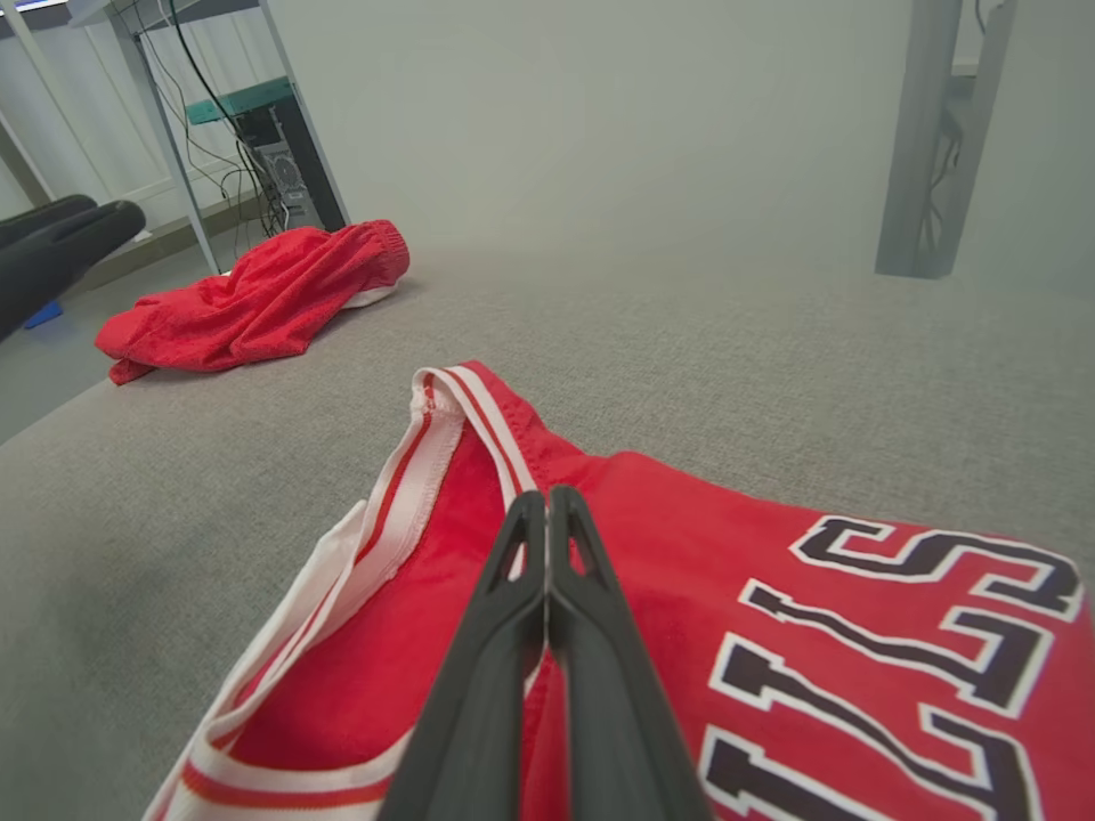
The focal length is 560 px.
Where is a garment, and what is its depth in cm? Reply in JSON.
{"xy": [244, 317], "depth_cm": 37.7}
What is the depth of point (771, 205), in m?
0.602
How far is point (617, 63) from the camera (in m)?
0.614
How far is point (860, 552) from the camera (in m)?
0.145
